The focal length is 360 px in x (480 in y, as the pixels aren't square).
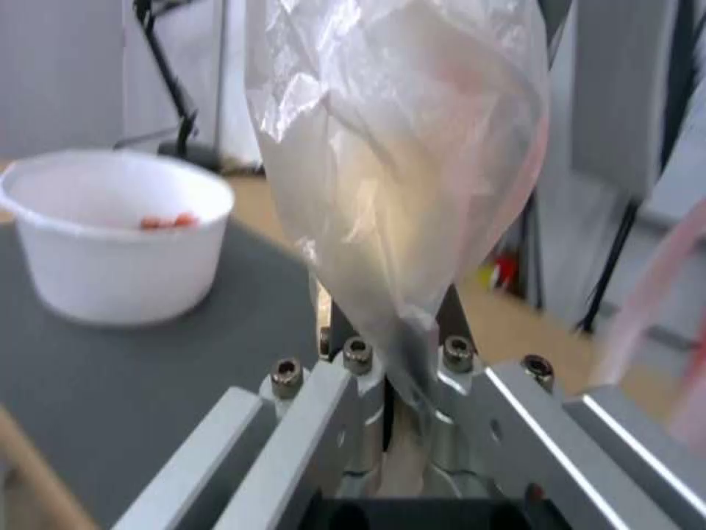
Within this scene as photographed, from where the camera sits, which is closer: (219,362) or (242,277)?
(219,362)

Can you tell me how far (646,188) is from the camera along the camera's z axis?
1.283 m

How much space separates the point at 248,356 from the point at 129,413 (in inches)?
5.00

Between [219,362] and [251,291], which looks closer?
[219,362]

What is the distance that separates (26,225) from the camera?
0.326 m

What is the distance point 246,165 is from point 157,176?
1.655 feet

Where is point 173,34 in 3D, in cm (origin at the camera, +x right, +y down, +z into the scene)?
(-50.6, -48.2, 100.8)

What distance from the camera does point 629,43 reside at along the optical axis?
1239 mm

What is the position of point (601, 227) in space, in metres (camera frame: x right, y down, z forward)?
(1.705, -0.185, 2.454)

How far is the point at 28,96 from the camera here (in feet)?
3.035

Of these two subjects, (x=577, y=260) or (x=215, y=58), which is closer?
(x=215, y=58)

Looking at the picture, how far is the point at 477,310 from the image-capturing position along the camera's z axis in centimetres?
67.5

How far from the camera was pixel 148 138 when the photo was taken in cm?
114.2

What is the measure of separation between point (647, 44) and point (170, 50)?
4.907ft

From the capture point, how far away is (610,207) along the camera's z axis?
2.416 m

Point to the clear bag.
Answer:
[397, 168]

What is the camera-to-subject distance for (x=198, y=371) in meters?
0.384

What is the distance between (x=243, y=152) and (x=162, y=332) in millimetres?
687
